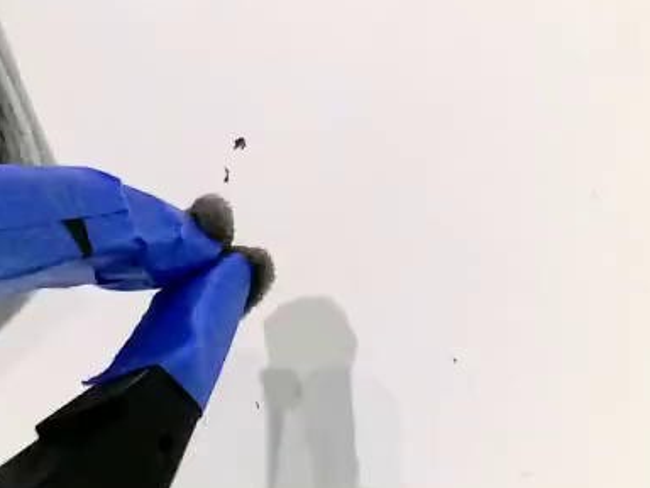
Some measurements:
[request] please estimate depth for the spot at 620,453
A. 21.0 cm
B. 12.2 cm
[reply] B. 12.2 cm
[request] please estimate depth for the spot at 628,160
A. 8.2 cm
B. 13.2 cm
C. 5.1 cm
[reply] B. 13.2 cm
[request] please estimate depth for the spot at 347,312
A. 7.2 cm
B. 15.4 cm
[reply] B. 15.4 cm
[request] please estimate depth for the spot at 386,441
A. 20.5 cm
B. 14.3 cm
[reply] B. 14.3 cm
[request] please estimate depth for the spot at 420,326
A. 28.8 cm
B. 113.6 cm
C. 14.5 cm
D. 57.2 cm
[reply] C. 14.5 cm
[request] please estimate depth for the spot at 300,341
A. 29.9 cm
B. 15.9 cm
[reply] B. 15.9 cm
